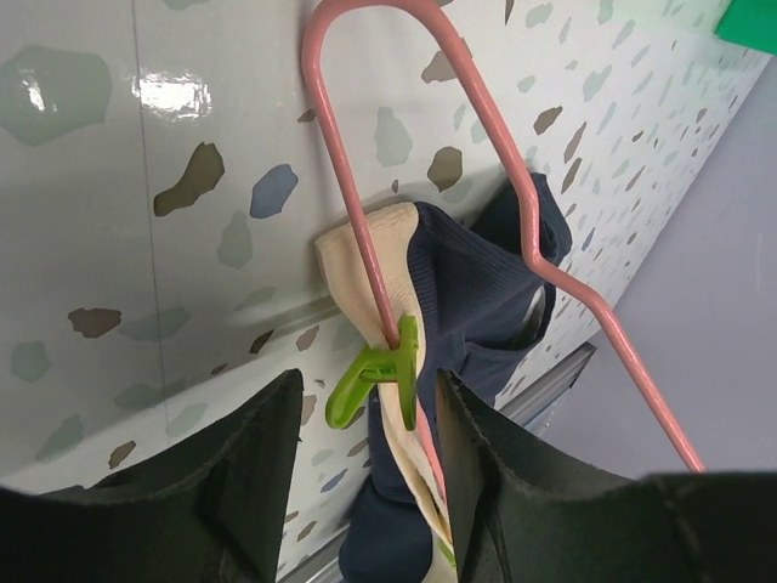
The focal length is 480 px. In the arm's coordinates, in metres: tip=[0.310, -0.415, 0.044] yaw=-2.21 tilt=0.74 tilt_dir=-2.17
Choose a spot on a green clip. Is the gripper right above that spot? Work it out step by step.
Green clip: pixel (373, 367)
Going straight down, the gripper lands at: (368, 371)
Offset right in the image ≈ 0.003 m
Offset up in the image ≈ -0.002 m
Image right, in the arm's axes = (cos(yaw), sin(yaw)) = (cos(-2.21), sin(-2.21)) = (-0.597, -0.803)
Image up, in the arm's axes = (-sin(yaw), cos(yaw)) = (0.803, -0.597)
Move = offset right × image right + offset up × image up = 0.003 × (-0.597, -0.803) + (-0.002) × (0.803, -0.597) = (-0.003, -0.001) m
Goal = tip + move = (0.310, -0.415) + (-0.003, -0.001) = (0.307, -0.416) m
Length of the move = √((-0.003)² + (-0.001)²) = 0.003 m
Lined up (within 0.02 m)? 0.003 < 0.02, so yes
